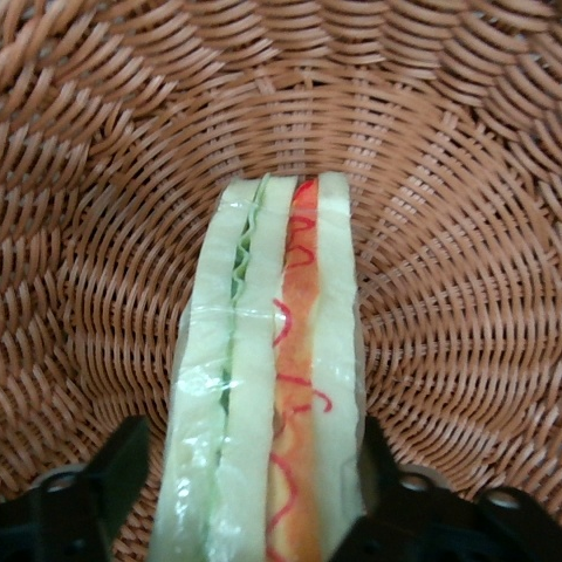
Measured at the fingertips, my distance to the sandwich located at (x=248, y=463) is 54 millimetres.
